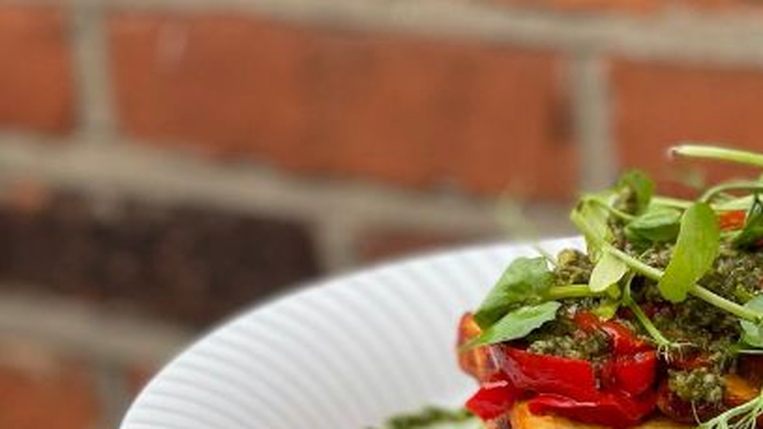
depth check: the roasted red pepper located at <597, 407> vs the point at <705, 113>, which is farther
point at <705, 113>
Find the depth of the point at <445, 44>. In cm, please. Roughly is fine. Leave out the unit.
95
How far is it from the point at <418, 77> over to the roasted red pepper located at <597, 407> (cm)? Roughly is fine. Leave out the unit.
38
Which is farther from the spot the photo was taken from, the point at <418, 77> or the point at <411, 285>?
point at <418, 77>
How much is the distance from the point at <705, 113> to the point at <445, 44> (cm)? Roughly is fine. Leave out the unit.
10
